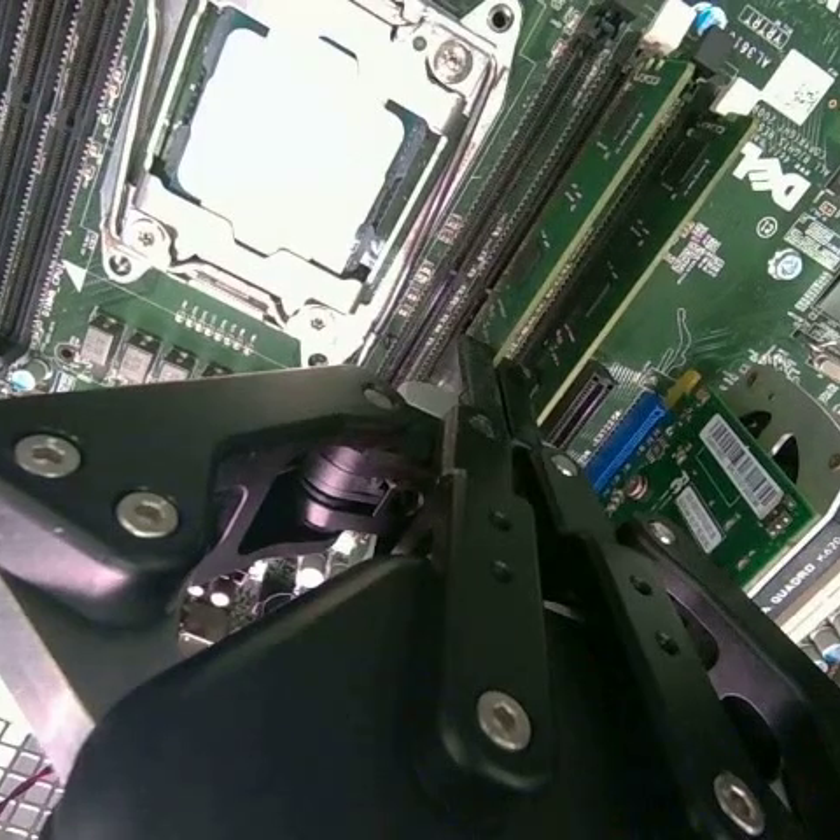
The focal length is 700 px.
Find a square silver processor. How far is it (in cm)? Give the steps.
Pixel: (319, 126)
Edge pixels: (164, 75), (451, 197)
Size in pixels = √((451 - 164)² + (197 - 75)²) = 312 px
Physical size ≈ 6.9 cm
Depth = focal length × physical size / size in pixels = 700 × 6.9 / 312 = 15.5 cm
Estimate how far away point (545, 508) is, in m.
0.12
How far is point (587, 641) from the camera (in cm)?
9.0
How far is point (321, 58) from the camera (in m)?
0.15
